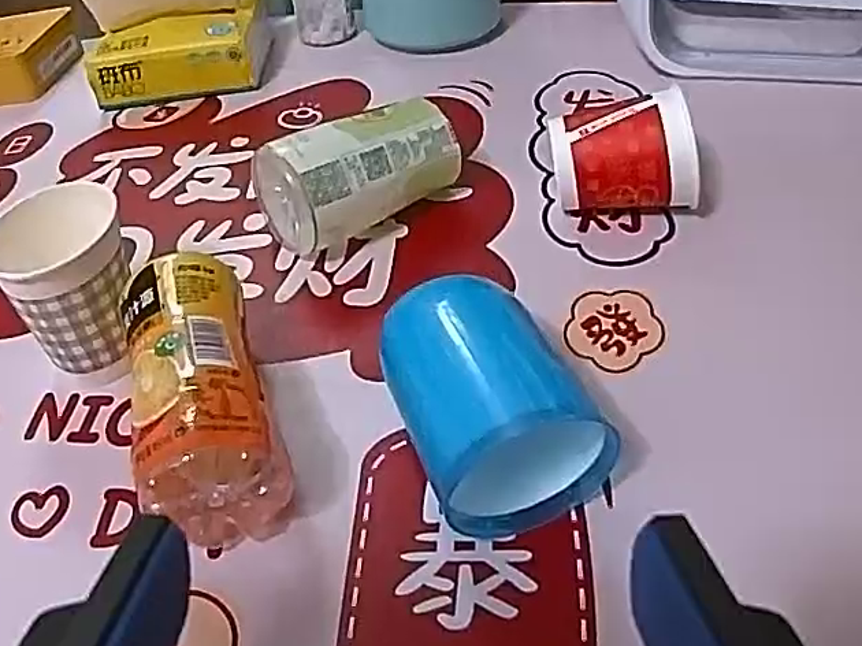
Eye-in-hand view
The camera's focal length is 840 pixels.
Which of the blue cup at <509, 438> or the red paper cup at <623, 153> has the larger y coordinate if y increases upward in the image? -> the red paper cup
If the red paper cup at <623, 153> were pushed sideways toward the image's nearest edge, would it go right or left? -> right
In a y-up frame laid over the photo, is the y component of the offset vector from the red paper cup at <623, 153> toward the blue cup at <509, 438> positive or negative? -> negative
Does the part of the white organiser box at <798, 11> fall inside the right half of the frame? -> yes
